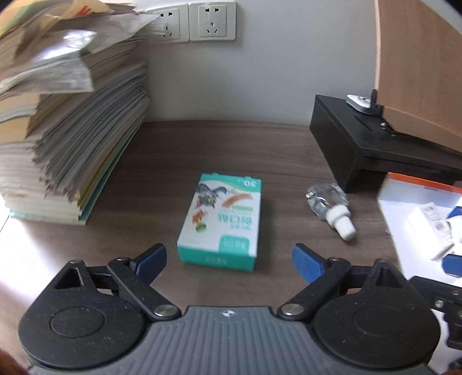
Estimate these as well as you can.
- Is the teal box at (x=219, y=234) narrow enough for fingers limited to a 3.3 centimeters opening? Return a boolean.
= false
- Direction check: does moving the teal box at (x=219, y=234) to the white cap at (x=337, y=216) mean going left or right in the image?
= right
